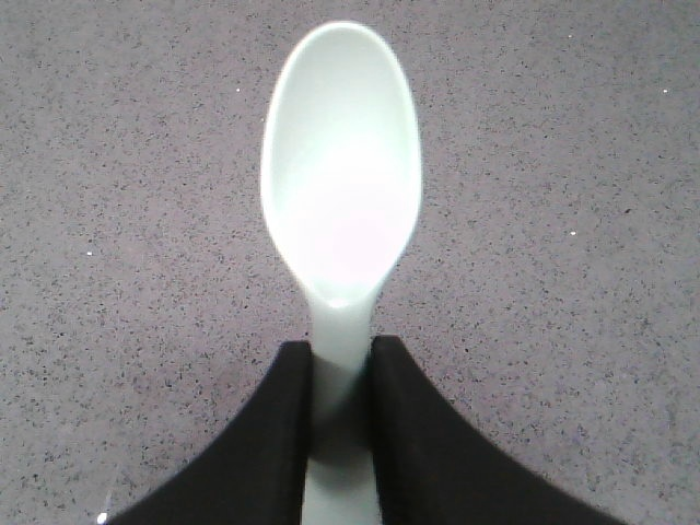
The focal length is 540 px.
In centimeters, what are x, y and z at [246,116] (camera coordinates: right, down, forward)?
(-7.8, -10.3, 45.8)

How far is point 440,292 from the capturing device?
40.0 centimetres

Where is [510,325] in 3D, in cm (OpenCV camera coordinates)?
(12.4, 6.3, 39.3)

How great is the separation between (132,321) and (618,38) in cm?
50.8

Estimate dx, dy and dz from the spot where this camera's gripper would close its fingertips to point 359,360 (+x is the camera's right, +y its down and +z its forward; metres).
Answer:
(0.004, -0.004, -0.007)

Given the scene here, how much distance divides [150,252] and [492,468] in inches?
14.32

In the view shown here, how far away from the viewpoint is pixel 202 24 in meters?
0.50

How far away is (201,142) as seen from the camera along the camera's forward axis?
44.3cm

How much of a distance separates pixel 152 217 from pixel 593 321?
1.105ft

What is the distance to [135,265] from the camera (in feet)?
1.29

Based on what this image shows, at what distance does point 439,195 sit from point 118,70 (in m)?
0.29

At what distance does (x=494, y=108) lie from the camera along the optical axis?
0.48m

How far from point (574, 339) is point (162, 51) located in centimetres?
41.4

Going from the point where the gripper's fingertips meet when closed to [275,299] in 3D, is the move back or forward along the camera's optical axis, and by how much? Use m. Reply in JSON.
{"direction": "forward", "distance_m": 0.268}

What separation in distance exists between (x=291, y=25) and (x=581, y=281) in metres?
0.34

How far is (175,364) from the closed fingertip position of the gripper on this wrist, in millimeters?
272

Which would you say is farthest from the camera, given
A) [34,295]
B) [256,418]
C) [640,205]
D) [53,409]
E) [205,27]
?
[205,27]

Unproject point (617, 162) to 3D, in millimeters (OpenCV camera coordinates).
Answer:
(237, -65, 464)

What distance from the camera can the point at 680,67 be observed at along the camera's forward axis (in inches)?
20.40

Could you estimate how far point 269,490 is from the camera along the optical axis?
0.07 meters

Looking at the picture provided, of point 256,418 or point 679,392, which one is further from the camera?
point 679,392

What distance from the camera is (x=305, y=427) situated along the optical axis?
0.10 meters

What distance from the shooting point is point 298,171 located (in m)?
0.11

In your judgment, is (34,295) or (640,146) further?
(640,146)

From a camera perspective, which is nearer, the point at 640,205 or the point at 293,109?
the point at 293,109

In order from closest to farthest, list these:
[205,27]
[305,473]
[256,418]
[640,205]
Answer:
[256,418] → [305,473] → [640,205] → [205,27]

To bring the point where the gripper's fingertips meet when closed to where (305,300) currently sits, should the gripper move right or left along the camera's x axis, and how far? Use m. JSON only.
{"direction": "left", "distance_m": 0.024}
